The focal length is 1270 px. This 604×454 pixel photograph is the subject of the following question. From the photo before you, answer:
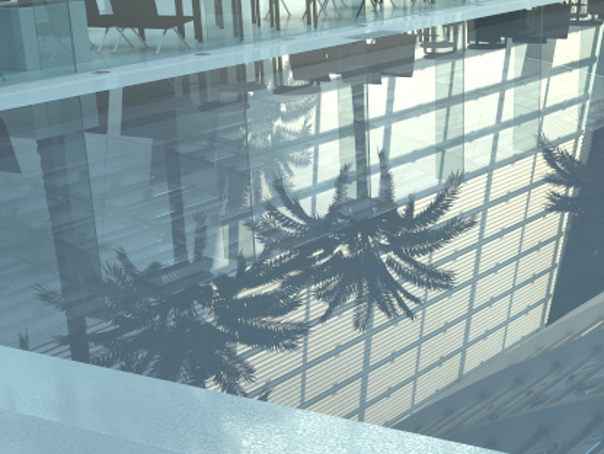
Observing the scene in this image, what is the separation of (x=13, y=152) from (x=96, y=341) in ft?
15.9

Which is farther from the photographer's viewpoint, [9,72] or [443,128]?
[9,72]

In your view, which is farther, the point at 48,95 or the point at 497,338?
the point at 48,95

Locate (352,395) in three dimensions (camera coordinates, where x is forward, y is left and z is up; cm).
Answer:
(457, -18, -60)

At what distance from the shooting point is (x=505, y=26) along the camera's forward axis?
17757mm

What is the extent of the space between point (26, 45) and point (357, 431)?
33.3 feet

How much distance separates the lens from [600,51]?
573 inches

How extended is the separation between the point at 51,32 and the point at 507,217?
312 inches

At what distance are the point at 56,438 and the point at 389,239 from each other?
2.96 metres

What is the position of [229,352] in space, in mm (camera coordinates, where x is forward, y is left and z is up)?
(5096, 292, -501)

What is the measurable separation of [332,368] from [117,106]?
24.7 ft

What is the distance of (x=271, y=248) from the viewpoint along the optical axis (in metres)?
6.71

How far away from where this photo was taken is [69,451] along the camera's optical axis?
4068 millimetres

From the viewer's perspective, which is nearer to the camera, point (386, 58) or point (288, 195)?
point (288, 195)

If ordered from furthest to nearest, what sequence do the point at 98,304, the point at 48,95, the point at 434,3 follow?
the point at 434,3 > the point at 48,95 > the point at 98,304

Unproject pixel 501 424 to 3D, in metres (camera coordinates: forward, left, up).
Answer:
(4.23, -0.67, -0.66)

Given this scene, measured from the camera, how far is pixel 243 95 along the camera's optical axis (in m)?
12.4

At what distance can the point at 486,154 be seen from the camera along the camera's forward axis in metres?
8.95

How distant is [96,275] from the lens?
634 centimetres

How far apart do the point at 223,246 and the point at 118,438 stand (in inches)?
106

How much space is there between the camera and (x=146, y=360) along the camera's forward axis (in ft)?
16.6

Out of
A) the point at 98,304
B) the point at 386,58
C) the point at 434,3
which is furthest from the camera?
the point at 434,3

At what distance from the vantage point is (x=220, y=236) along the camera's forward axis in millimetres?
7009
